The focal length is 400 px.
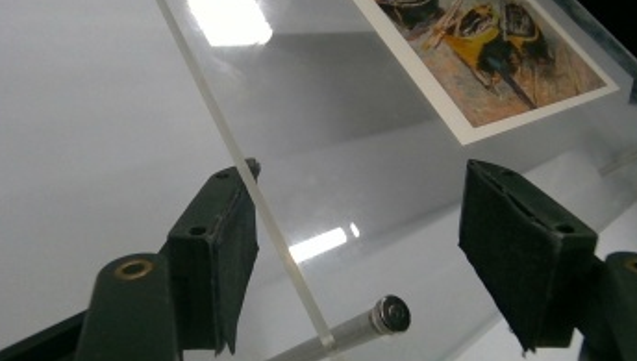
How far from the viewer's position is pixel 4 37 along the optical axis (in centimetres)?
15.6

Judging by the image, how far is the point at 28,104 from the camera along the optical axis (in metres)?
0.145

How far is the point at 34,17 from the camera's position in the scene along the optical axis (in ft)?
0.546

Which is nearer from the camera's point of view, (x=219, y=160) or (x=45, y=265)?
(x=45, y=265)

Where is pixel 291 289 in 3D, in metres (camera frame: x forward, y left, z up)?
(0.148, 0.010, -0.040)

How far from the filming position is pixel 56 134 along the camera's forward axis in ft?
0.472

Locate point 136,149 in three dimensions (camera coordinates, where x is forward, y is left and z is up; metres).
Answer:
(0.155, 0.071, 0.012)

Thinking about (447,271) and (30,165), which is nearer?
(30,165)

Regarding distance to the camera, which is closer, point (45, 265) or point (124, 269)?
point (124, 269)

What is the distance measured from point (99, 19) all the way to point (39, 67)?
0.041 meters

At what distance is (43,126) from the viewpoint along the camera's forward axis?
0.143 m

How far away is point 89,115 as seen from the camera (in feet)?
0.504

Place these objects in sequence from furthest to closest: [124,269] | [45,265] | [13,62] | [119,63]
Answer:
1. [119,63]
2. [13,62]
3. [45,265]
4. [124,269]

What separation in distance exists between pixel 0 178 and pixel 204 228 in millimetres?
101

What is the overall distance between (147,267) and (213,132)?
0.115 m

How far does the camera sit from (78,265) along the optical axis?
125 millimetres

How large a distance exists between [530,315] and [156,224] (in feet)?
0.389

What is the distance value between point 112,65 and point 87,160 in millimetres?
50

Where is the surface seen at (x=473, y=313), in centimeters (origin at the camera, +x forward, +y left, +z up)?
(17.7, -6.8, -5.8)

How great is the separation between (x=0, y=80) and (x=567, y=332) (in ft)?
0.617

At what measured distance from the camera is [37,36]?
0.534 ft

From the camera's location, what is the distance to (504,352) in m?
0.179

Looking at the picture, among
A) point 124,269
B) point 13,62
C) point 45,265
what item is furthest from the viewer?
point 13,62
